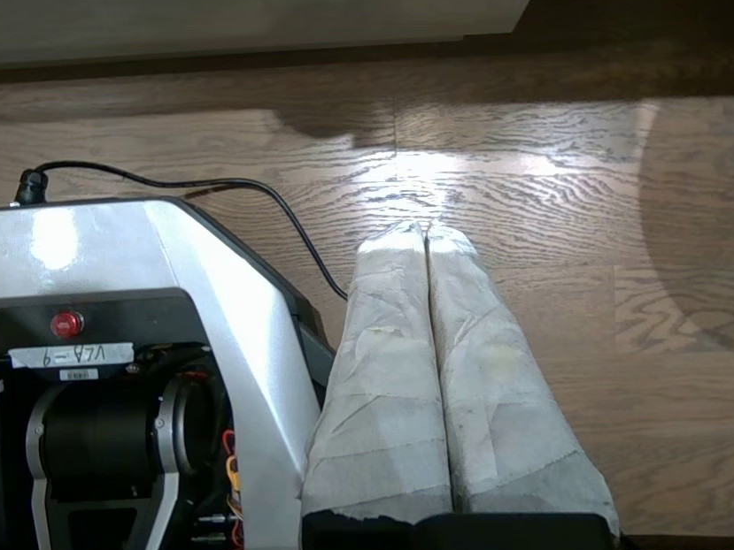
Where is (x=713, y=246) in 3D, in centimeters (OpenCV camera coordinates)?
(49.6, -4.1, 80.3)

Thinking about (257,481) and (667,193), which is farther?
(667,193)

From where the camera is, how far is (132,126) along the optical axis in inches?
32.58

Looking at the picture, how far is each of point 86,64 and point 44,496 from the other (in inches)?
22.96

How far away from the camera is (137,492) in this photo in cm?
62.8

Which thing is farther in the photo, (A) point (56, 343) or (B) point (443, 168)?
(B) point (443, 168)

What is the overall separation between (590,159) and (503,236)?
16.4 centimetres

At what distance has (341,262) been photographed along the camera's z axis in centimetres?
82.0

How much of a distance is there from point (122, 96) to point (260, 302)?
0.451 m

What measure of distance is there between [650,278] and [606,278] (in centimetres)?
6.4

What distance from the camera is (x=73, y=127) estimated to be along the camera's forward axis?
83.1cm

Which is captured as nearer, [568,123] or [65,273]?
[65,273]

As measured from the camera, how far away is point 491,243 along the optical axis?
2.662ft

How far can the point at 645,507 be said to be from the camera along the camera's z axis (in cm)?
82.4

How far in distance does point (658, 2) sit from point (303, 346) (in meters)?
0.690

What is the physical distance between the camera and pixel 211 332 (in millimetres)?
574

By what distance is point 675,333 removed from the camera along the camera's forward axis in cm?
81.1

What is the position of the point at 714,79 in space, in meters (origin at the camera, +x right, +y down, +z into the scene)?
(0.491, -0.278, 0.792)

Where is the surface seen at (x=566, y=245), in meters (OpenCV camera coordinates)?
(0.285, -0.043, 0.810)

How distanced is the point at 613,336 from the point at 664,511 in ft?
0.891

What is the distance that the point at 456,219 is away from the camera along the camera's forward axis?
80.4 centimetres
